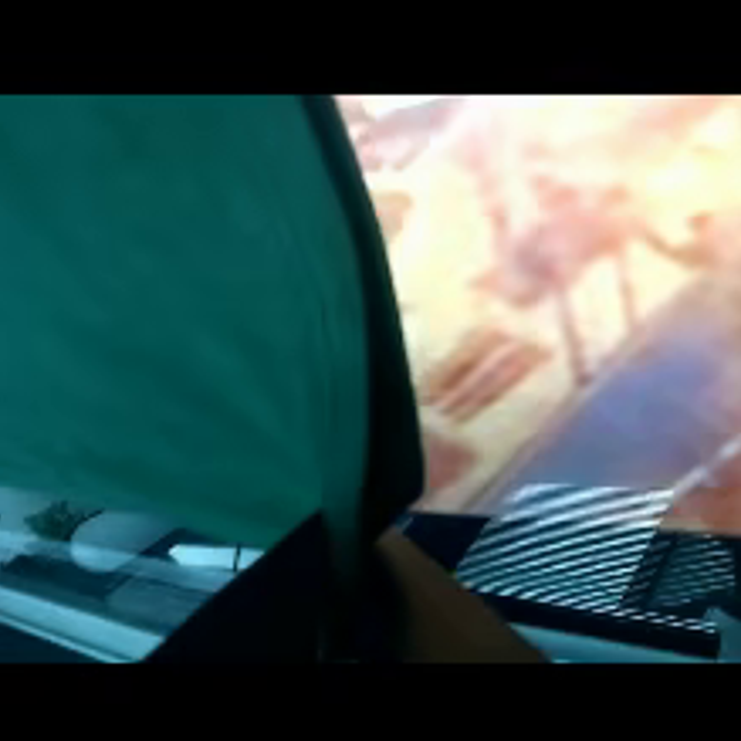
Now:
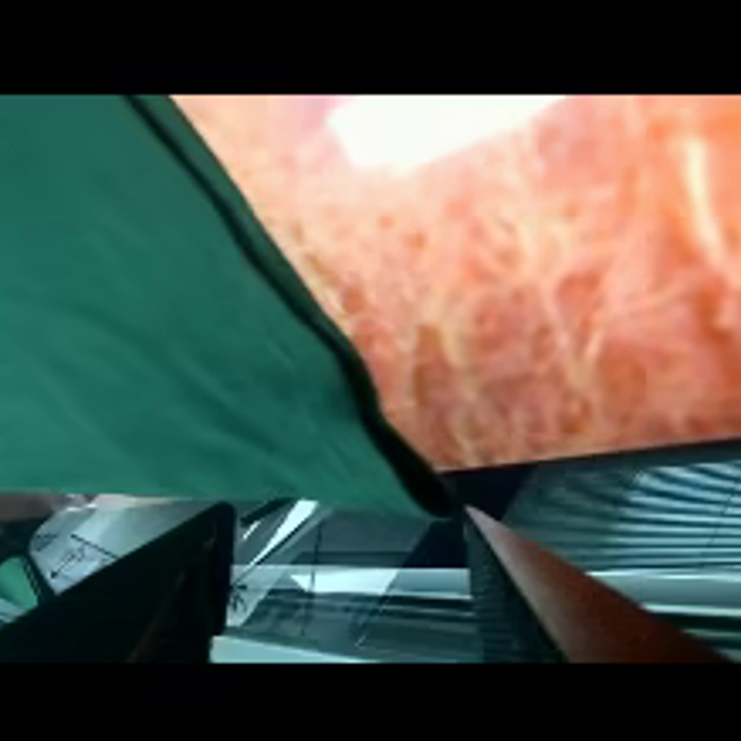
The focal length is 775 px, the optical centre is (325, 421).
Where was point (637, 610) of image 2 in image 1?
on the gripper
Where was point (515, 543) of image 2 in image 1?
on the gripper
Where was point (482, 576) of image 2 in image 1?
on the gripper
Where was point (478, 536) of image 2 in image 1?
on the gripper
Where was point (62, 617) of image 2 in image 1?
on the gripper
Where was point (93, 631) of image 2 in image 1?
on the gripper
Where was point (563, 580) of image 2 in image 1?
on the gripper
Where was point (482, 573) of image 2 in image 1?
on the gripper
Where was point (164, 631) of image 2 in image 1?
on the gripper
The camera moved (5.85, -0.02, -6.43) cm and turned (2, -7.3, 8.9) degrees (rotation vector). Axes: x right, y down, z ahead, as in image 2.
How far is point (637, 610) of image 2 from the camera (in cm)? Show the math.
In image 1: it moves with the camera, so can't triangulate
Estimated depth: about 11.5 cm
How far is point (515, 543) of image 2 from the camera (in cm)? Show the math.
In image 1: it moves with the camera, so can't triangulate
Estimated depth: about 14.3 cm
